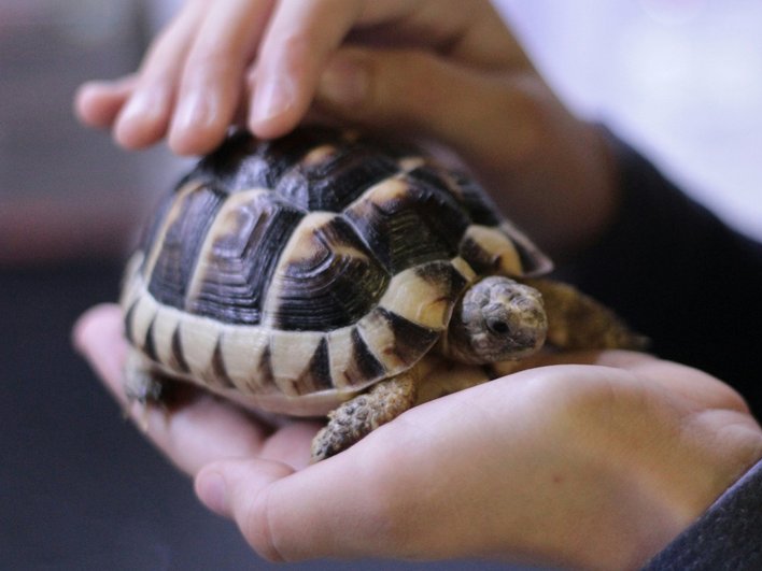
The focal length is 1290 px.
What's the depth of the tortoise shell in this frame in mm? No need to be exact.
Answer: About 295 mm from the camera.
